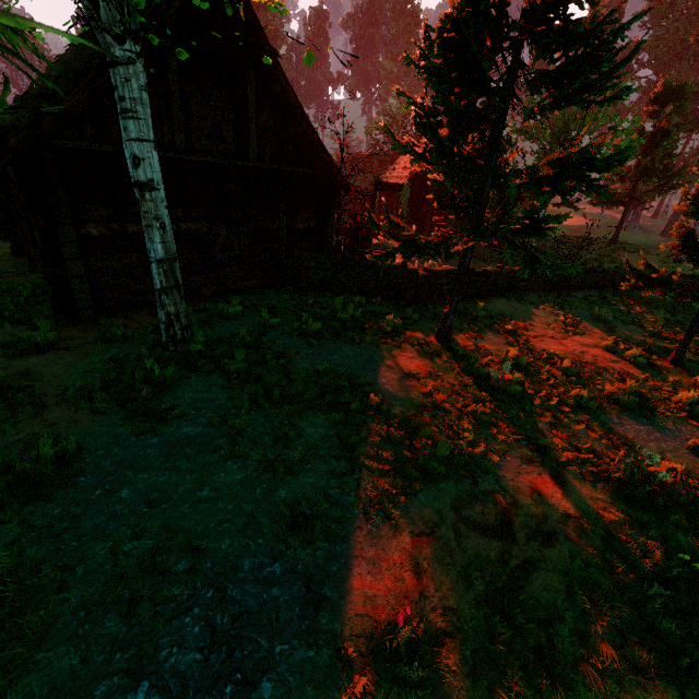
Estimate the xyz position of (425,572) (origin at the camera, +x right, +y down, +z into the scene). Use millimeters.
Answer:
(825, 2428, 3799)

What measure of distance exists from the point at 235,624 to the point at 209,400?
345 cm

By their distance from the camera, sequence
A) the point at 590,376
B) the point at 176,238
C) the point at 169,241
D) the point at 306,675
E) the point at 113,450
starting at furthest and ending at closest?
the point at 176,238 → the point at 590,376 → the point at 169,241 → the point at 113,450 → the point at 306,675

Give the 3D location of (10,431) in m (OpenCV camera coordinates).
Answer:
(-4.66, 1.13, 4.80)

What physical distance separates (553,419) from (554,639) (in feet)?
12.9

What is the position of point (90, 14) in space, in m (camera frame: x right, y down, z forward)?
(-3.45, -4.45, 4.64)

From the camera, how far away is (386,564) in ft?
12.5

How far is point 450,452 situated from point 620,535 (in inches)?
92.3

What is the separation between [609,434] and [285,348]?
654cm

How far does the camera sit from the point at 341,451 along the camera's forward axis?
5.14 metres

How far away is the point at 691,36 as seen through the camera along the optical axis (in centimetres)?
3453

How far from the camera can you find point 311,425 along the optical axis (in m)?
5.52

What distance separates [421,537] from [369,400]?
256cm

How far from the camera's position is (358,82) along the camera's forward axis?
72.9 m

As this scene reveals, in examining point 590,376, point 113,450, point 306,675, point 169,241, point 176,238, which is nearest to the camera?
point 306,675

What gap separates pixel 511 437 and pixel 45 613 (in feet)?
20.1

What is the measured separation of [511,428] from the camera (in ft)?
20.0

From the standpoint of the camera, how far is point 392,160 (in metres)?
37.5

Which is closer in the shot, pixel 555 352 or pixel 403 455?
pixel 403 455

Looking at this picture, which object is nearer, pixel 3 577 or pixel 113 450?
pixel 3 577

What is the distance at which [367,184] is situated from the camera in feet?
114

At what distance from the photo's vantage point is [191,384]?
622cm

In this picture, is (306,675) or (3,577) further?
(3,577)
